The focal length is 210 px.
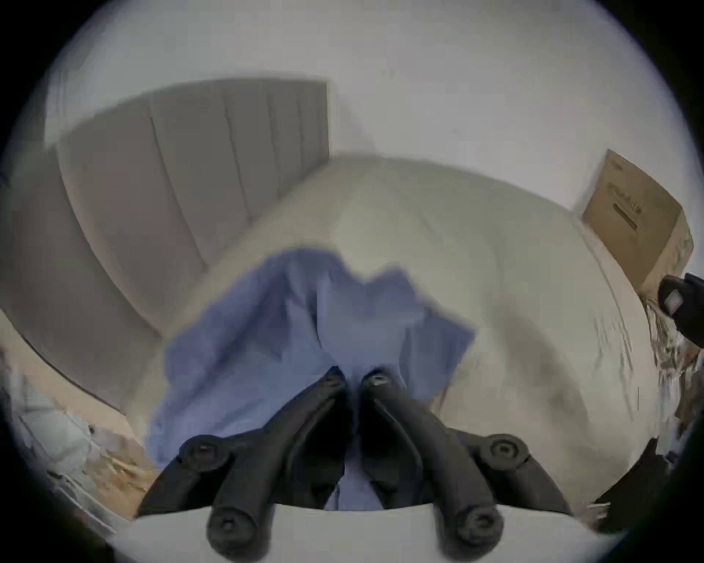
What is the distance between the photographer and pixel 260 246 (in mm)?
400

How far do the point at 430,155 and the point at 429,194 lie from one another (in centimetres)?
42.8

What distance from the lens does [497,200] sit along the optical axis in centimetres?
57.7

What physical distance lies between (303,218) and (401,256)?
0.25 meters

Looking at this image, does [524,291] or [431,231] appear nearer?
[524,291]

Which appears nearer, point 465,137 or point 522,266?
point 522,266

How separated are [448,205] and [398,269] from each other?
1.040ft

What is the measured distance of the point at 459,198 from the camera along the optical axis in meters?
0.56

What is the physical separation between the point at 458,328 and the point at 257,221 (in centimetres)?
48.8

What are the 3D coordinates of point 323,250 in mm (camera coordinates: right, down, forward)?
(-51, -58, 372)

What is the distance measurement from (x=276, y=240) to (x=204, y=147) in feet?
0.80

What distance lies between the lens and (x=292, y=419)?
63 mm

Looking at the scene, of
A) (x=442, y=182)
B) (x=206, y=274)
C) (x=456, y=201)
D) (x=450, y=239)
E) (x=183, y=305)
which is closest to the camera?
(x=183, y=305)

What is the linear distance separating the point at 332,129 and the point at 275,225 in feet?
2.29

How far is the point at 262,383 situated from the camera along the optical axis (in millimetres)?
201

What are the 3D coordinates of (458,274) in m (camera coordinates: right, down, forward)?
(0.185, -0.014, 0.333)

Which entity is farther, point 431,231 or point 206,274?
point 431,231

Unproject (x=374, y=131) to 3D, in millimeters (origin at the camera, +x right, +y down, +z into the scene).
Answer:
(99, -690, 786)

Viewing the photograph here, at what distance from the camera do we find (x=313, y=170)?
70.9cm

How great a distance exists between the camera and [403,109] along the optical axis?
26.83 inches

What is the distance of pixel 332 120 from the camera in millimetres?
776

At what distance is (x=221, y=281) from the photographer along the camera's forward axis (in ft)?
1.10

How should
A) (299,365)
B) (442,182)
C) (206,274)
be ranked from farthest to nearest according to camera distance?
(442,182) → (206,274) → (299,365)
